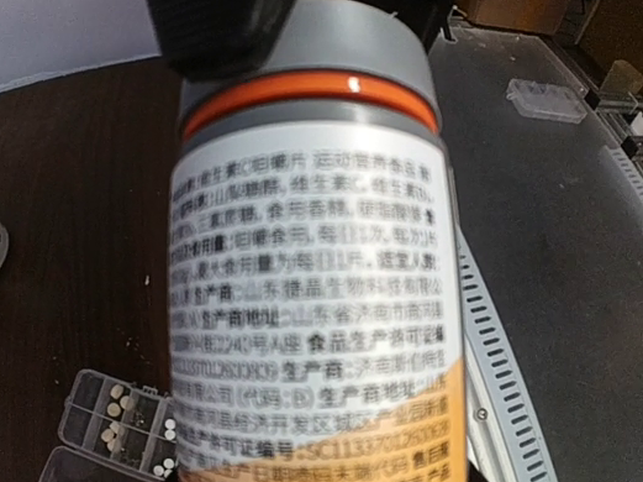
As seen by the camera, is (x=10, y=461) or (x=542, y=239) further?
(x=542, y=239)

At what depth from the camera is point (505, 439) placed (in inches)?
11.93

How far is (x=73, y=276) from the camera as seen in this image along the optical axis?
34.7 cm

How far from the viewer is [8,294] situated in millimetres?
327

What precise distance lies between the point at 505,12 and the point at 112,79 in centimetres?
68.3

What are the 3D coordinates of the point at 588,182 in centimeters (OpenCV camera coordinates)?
(36.1, -8.0, 48.0)

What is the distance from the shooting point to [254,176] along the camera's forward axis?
0.052 metres

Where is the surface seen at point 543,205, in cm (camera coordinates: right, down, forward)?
(26.5, -4.2, 44.7)

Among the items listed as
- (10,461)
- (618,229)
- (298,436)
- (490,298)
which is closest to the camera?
(298,436)

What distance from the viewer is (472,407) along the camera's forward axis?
31.8cm

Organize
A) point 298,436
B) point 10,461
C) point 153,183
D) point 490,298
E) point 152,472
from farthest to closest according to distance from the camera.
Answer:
1. point 153,183
2. point 490,298
3. point 10,461
4. point 152,472
5. point 298,436

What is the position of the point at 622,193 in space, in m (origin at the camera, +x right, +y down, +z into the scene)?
(0.425, -0.068, 0.480)

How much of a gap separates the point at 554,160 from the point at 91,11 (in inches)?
27.61

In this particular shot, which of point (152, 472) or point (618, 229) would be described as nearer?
point (152, 472)

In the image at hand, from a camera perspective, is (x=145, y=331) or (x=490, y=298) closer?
(x=145, y=331)

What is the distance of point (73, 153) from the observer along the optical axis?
0.426 metres

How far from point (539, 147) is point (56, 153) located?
0.622 metres

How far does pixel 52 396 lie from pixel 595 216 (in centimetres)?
62.0

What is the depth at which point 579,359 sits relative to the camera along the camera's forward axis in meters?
0.346

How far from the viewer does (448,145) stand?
483 millimetres

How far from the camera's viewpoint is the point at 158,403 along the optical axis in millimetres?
294

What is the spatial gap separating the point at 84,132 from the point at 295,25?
19.50 inches

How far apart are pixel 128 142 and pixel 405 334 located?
0.473m
